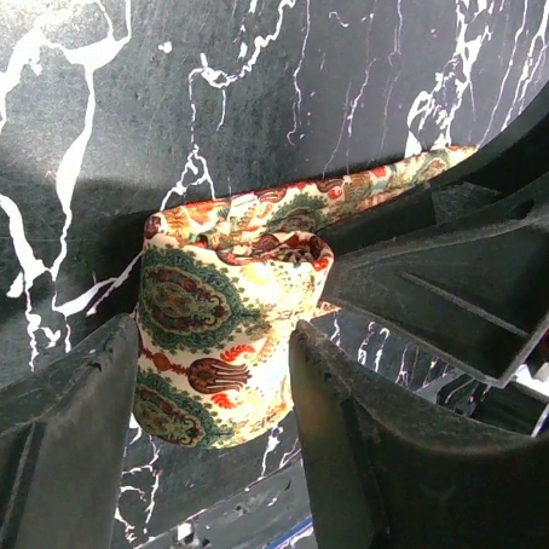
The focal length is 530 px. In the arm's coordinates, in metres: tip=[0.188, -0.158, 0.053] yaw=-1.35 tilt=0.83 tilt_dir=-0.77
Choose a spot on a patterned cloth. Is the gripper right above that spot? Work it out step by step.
Patterned cloth: at (237, 259)
Spot straight below the gripper: (206, 323)
Gap right in the image ~ 0.010 m
Gap up in the image ~ 0.017 m
Image right, in the arm's axes = (cos(yaw), sin(yaw)) = (cos(-1.35), sin(-1.35)) = (0.219, -0.976)
Image up, in the arm's axes = (-sin(yaw), cos(yaw)) = (0.976, 0.219)
Move = gap right * image right + gap up * image up = 0.010 * (0.219, -0.976) + 0.017 * (0.976, 0.219) = (0.019, -0.006) m
Goal = tip + move = (0.188, -0.158) + (0.019, -0.006) = (0.207, -0.164) m
Length of the move = sqrt(0.019**2 + (-0.006)**2) = 0.01992 m
Lined up (within 0.02 m)? 0.01992 < 0.02, so yes
